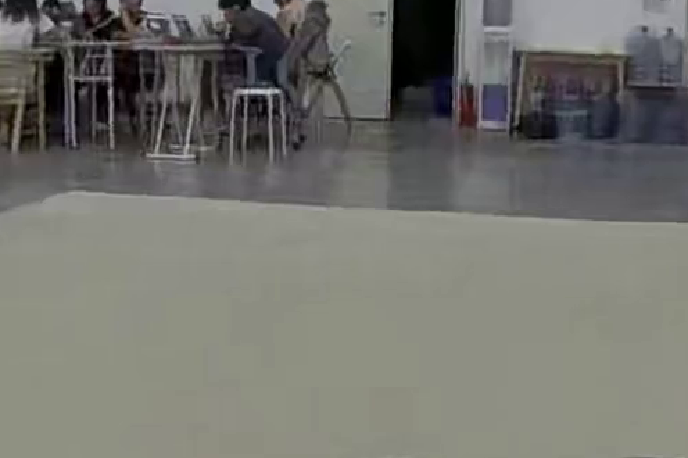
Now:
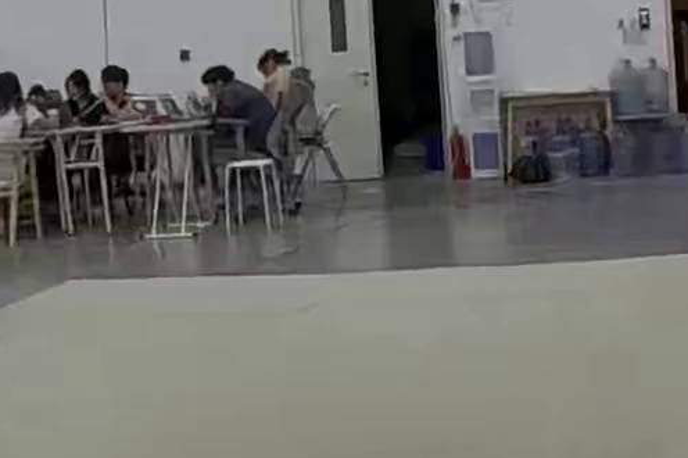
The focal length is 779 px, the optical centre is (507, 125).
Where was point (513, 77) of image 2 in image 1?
[529, 31]
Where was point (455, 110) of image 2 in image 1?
[468, 58]
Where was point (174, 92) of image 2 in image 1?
[188, 14]
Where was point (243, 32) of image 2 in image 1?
out of view
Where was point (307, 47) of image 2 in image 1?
out of view
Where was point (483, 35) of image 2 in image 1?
out of view
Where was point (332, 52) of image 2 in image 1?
out of view
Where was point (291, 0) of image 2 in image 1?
out of view
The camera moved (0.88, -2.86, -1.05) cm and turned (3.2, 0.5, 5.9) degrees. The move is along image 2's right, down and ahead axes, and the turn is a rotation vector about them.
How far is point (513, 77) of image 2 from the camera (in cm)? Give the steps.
Same point in image 1: (529, 31)
Lens distortion: small
Corrected for the turn = (529, 31) rotated by (-3.2, -0.5, -5.9) degrees = (515, 73)
Disparity in y = 73 - 77 = -4 px, too small to triangulate
Depth ≈ 741.5 cm
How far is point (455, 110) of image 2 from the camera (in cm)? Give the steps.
Same point in image 1: (468, 58)
Lens distortion: small
Corrected for the turn = (468, 58) rotated by (-3.2, -0.5, -5.9) degrees = (457, 106)
Disparity in y = 106 - 110 = -4 px, too small to triangulate
Depth ≈ 742.3 cm
